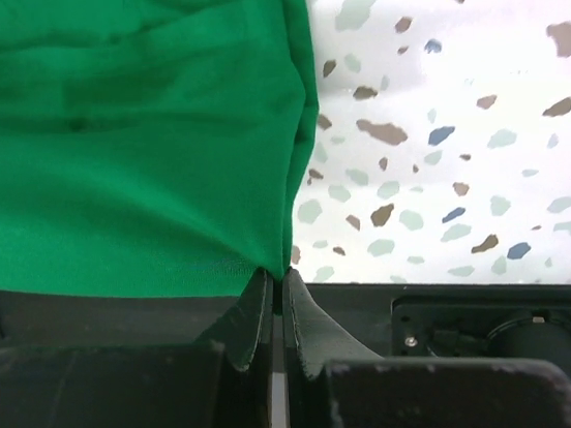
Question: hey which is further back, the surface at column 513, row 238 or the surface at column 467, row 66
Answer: The surface at column 513, row 238.

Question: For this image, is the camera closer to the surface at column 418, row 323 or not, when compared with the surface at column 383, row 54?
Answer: no

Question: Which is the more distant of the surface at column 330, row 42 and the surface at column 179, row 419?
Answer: Looks like the surface at column 330, row 42.

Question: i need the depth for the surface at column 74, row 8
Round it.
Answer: Roughly 9 inches.

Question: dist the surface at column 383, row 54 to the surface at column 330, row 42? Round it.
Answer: Close to 1 inch.

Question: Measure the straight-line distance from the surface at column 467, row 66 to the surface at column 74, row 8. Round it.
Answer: Approximately 9 inches.

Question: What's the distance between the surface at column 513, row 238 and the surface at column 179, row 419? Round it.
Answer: I'd say 11 inches.

